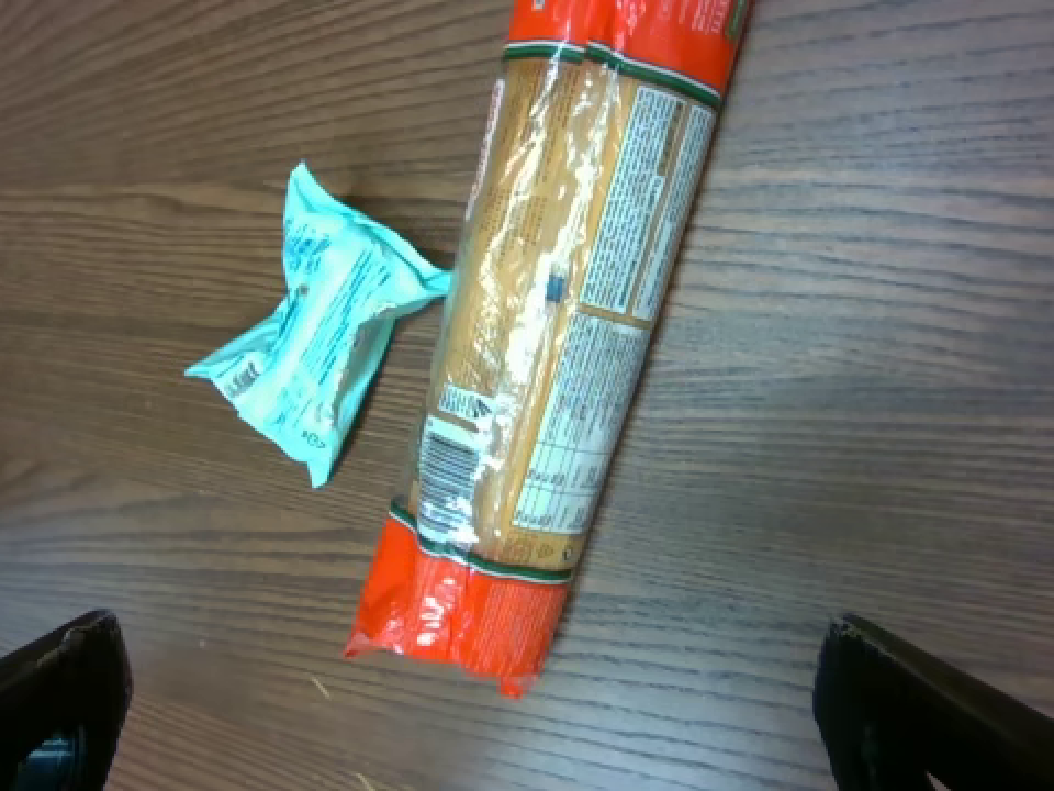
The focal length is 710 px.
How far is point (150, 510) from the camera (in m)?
0.397
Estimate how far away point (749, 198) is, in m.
0.260
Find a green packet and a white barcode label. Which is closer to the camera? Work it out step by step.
Green packet: pixel (290, 372), depth ≈ 31.1 cm
White barcode label: pixel (453, 453), depth ≈ 26.2 cm
Compare the depths: 26.2 < 31.1
Closer: white barcode label
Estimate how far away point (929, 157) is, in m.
0.237
